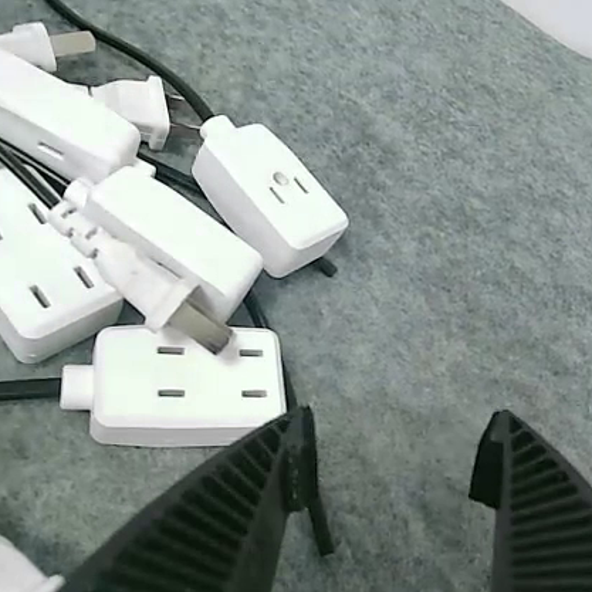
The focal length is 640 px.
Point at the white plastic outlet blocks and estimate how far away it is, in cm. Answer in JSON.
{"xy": [172, 381], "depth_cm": 16.2}
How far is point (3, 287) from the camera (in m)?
0.15
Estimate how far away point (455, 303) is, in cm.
24.0
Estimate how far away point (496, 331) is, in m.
0.24
